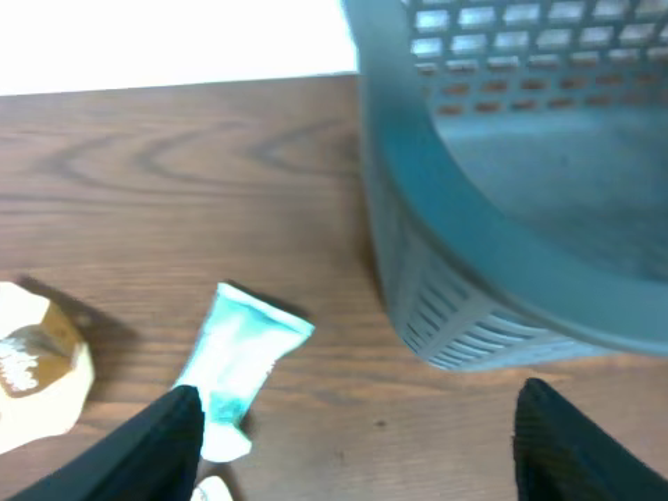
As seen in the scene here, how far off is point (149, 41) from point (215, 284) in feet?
0.837

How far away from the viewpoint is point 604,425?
1.157ft

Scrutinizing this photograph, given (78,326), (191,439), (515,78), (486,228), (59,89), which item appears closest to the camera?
(191,439)

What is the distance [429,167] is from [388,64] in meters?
0.036

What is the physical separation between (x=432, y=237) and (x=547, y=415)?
46 millimetres

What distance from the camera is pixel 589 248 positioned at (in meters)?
0.392

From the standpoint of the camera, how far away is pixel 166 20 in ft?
1.399

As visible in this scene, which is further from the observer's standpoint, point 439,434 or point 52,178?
point 52,178

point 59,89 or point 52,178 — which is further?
point 59,89

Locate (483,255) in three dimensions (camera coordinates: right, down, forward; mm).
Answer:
(35, 1, 105)

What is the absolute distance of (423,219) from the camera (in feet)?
0.357

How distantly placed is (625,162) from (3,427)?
0.554 m

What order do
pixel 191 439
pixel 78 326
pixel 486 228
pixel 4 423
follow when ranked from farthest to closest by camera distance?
1. pixel 78 326
2. pixel 4 423
3. pixel 486 228
4. pixel 191 439

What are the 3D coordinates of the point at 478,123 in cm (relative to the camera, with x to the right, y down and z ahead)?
(13.9, -12.3, 43.7)

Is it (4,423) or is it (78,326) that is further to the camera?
(78,326)

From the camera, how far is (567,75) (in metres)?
0.412

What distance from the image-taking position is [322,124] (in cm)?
47.1

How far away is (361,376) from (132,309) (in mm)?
198

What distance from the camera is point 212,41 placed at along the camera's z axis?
0.452 m

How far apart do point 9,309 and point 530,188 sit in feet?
1.513

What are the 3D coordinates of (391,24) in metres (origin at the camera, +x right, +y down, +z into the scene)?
(0.017, -0.067, 0.134)

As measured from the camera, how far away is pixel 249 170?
442 mm

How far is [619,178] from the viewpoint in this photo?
0.426 m
